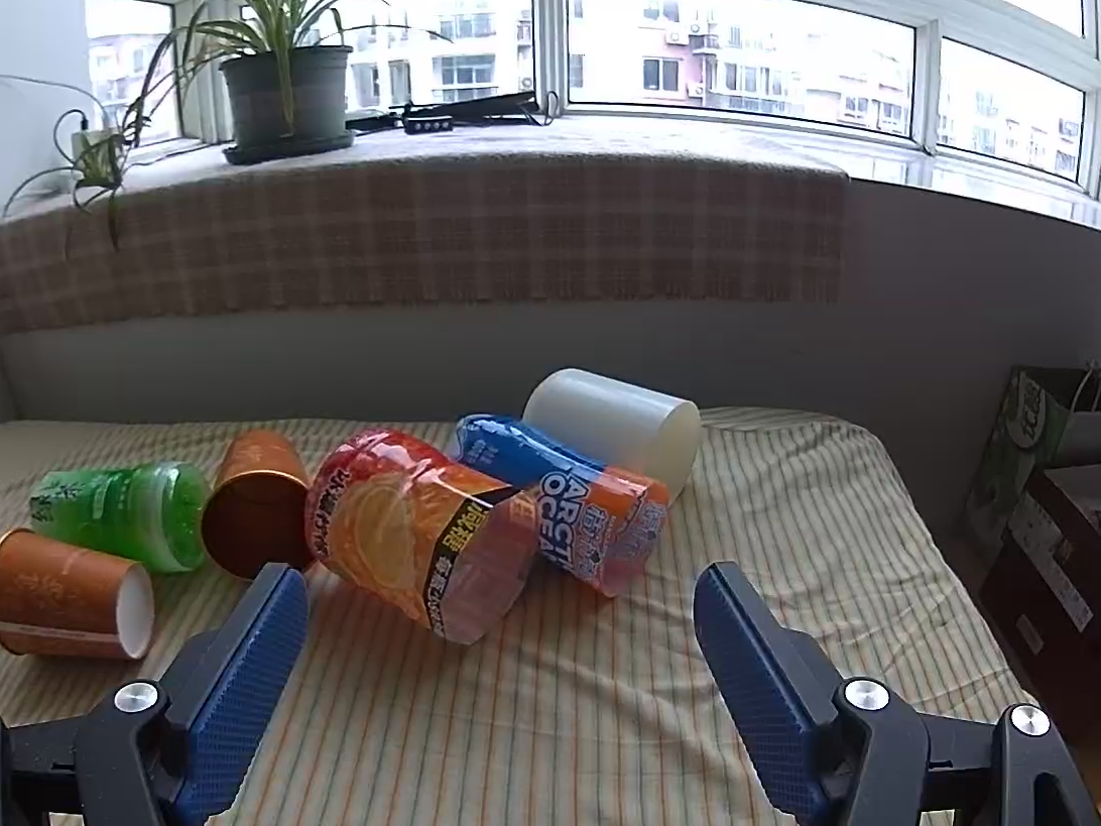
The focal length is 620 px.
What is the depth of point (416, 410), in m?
0.602
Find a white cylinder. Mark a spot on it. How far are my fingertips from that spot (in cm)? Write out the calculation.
Where the fingertips would meet: pixel (506, 577), depth ≈ 12.9 cm
White cylinder: pixel (639, 429), depth ≈ 34.4 cm
Forward = object depth - fingertip depth = 34.4 - 12.9 = 21.5 cm
Right of the fingertips ≈ 7.7 cm
Down from the fingertips ≈ -2.4 cm
Distance = √(forward² + right² + down²) = √(21.5² + 7.7² + (-2.4)²) = 23.0 cm
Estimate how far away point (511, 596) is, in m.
0.313
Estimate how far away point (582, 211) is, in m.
0.513
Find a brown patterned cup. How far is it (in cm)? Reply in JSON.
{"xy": [50, 597], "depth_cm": 24.2}
